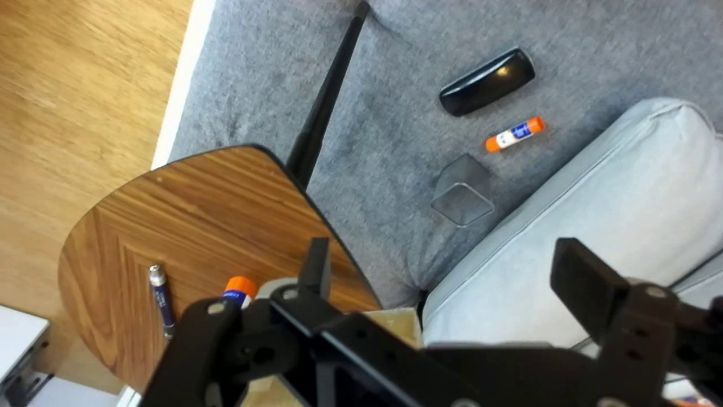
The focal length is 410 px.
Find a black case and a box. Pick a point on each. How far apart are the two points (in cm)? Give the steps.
Black case: at (487, 82), depth ≈ 67.8 cm
Box: at (400, 324), depth ≈ 37.9 cm
Gap across the image ≈ 35.4 cm
Depth gap = 67.8 - 37.9 = 29.9 cm
Straight-line distance = sqrt(gap across the image^2 + depth gap^2) = sqrt(35.4^2 + 29.9^2) = 46.3 cm
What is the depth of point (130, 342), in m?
0.49
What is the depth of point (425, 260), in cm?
92.1
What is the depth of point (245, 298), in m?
0.37
